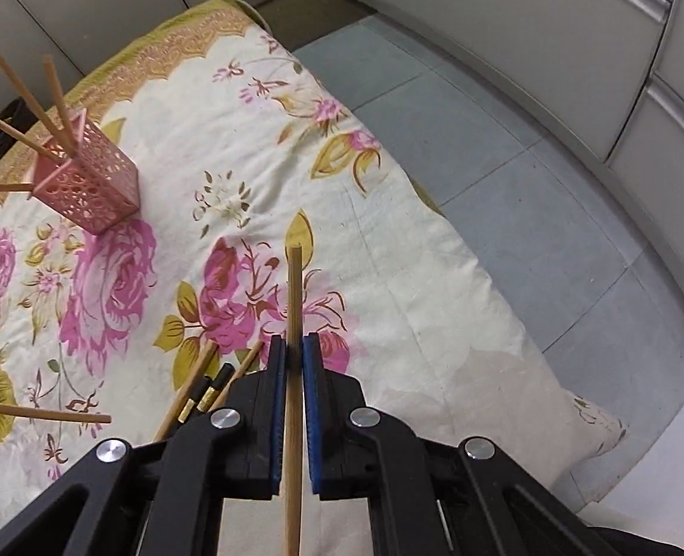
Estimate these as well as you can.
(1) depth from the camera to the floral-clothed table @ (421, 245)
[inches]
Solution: Around 10.2 in
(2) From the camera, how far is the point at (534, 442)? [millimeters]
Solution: Around 195 mm
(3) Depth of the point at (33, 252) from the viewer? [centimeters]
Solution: Around 35.1 cm
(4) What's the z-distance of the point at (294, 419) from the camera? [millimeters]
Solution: Around 130 mm
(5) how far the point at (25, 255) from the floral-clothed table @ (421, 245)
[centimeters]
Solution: Around 48.3 cm
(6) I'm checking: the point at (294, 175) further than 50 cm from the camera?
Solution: No
